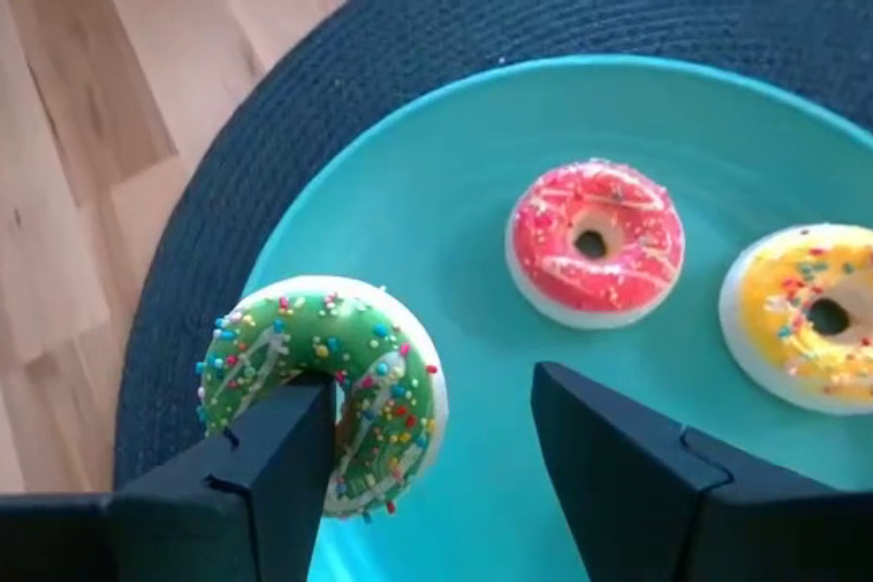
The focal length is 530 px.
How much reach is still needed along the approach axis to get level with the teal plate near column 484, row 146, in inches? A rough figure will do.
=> 3 in
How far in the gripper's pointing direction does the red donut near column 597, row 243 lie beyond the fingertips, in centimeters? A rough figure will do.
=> 6 cm
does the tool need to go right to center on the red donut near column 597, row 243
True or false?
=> true
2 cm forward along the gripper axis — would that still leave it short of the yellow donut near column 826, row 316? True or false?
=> true
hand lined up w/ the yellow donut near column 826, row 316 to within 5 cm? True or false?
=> false
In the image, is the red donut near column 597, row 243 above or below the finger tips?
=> above
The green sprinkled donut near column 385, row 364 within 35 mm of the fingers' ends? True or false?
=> true
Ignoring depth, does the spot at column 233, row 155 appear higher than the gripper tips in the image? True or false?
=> true
